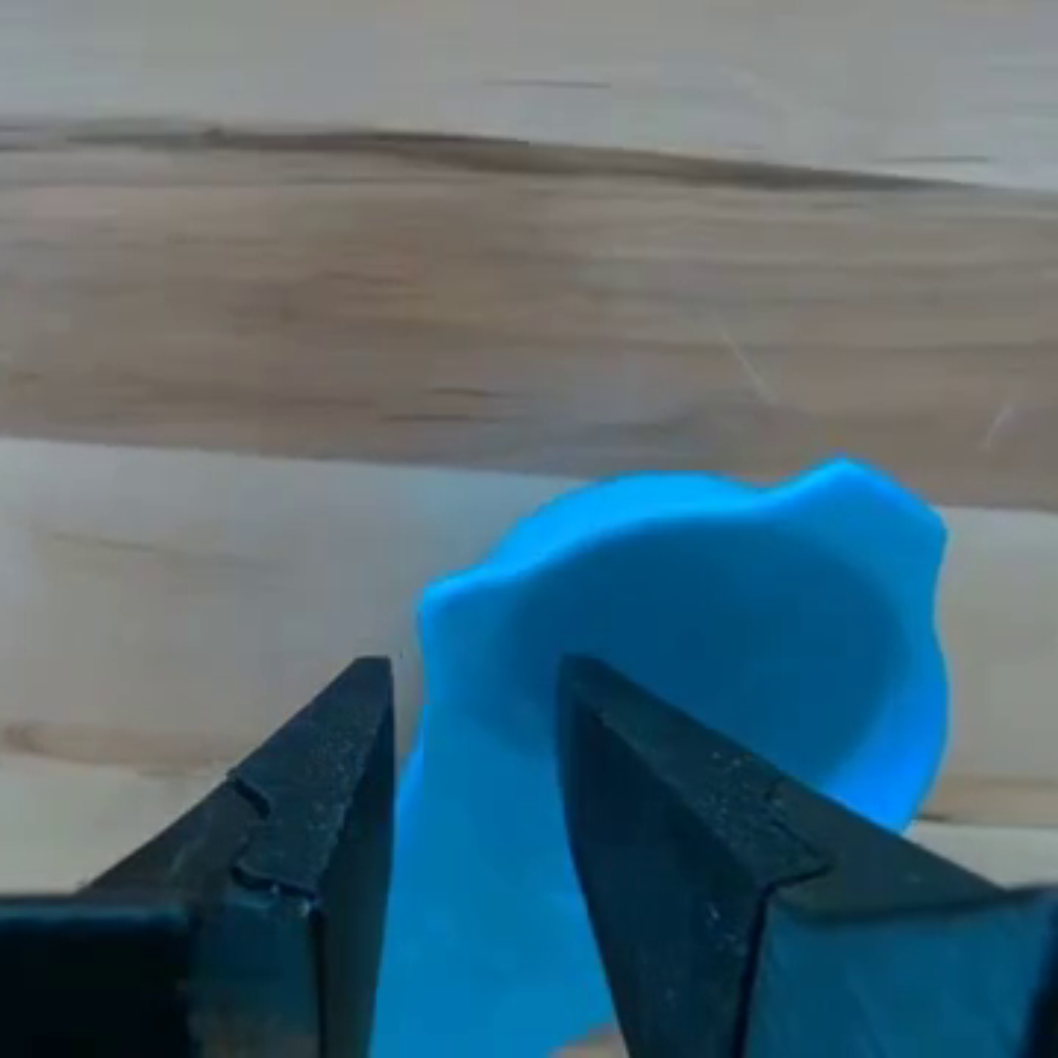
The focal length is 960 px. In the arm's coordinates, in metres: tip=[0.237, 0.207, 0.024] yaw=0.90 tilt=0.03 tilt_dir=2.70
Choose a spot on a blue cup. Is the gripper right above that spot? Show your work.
Blue cup: pixel (745, 589)
Spot straight below the gripper: (483, 680)
Error right in the picture ~ 0.030 m
Error up in the picture ~ 0.011 m
Picture right, in the arm's axes = (cos(yaw), sin(yaw)) = (cos(0.90), sin(0.90)) = (0.622, 0.783)
Picture up, in the arm's axes = (-sin(yaw), cos(yaw)) = (-0.783, 0.622)
Move = error right * picture right + error up * picture up = 0.030 * (0.622, 0.783) + 0.011 * (-0.783, 0.622) = (0.010, 0.030) m
Target = tip + move = (0.237, 0.207) + (0.010, 0.030) = (0.247, 0.237) m
Length of the move = sqrt(0.010**2 + 0.030**2) = 0.032 m
Lined up (within 0.02 m)? 0.032 >= 0.02, so no
